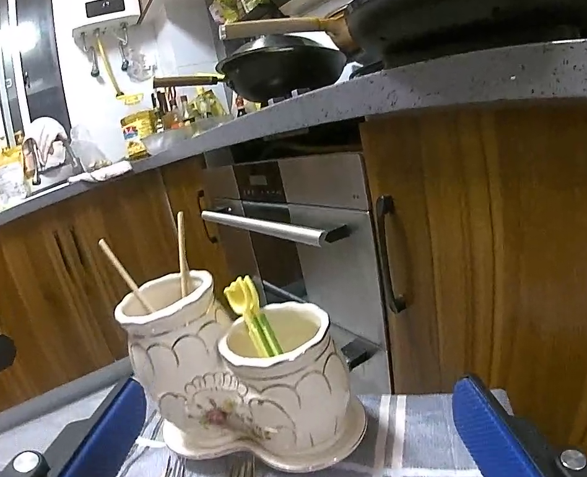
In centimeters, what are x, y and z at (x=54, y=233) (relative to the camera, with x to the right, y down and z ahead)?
(-82.7, -3.7, 114.0)

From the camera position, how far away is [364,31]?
0.325 meters

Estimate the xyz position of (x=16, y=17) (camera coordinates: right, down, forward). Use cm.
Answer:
(-149.4, -126.3, 140.1)

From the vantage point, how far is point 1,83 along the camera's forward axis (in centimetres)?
143.4

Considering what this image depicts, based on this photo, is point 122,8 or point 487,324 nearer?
point 487,324

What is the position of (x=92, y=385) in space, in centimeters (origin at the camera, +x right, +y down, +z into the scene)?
(-79.2, 55.7, 126.2)

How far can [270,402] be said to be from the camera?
23.1cm

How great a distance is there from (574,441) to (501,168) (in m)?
0.296

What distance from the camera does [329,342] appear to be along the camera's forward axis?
0.254 m

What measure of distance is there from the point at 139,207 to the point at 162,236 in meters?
0.141

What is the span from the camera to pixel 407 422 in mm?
287

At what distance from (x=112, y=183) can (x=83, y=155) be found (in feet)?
1.568

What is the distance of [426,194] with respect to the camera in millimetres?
386

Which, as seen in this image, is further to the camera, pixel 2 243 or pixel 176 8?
pixel 176 8

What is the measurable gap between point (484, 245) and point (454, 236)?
0.118 ft

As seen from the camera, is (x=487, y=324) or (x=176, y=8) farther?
(x=176, y=8)

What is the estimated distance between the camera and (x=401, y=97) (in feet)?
1.107

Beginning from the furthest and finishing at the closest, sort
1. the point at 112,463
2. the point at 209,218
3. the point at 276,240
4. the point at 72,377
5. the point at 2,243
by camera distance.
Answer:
1. the point at 72,377
2. the point at 2,243
3. the point at 209,218
4. the point at 276,240
5. the point at 112,463

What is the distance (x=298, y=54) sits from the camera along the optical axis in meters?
0.918

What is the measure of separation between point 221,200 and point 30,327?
89.9cm

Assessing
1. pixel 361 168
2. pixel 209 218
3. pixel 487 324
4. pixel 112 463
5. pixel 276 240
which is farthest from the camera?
pixel 209 218

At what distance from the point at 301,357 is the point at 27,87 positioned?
2097 millimetres

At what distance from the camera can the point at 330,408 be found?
0.243 meters
